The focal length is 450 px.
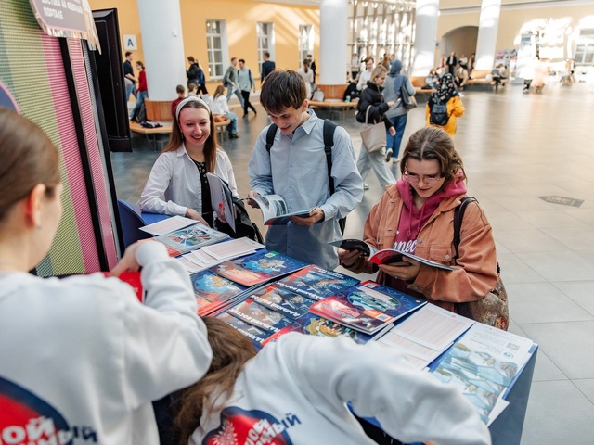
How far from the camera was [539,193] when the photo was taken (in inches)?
229

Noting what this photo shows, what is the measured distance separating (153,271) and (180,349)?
0.18m

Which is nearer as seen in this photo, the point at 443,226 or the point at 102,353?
the point at 102,353

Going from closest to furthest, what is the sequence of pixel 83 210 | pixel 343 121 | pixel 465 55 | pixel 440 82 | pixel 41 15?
pixel 41 15 < pixel 83 210 < pixel 440 82 < pixel 343 121 < pixel 465 55

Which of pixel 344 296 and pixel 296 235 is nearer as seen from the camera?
pixel 344 296

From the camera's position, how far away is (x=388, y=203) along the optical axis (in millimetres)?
2078

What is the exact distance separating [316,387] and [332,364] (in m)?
0.07

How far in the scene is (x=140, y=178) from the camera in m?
6.62

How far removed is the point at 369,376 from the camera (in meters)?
0.81

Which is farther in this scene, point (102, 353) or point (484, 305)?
point (484, 305)

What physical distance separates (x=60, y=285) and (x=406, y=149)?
1593mm

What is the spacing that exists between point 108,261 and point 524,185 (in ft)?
18.3

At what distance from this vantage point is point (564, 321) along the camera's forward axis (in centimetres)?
299

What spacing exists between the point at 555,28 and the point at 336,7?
18.0 m

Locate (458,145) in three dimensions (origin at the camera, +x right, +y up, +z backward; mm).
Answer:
(3137, 1510, -8789)

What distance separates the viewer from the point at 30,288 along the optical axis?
669 millimetres

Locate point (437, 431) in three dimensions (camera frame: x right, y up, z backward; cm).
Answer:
(26, -38, -82)

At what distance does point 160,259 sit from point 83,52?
6.40 feet

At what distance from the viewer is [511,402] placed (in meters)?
1.43

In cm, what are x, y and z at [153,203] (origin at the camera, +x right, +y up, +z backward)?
(-86, 11, -270)

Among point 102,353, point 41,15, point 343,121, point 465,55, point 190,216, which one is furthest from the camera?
point 465,55

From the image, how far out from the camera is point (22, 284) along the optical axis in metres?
0.67

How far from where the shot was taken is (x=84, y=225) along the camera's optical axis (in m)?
2.18
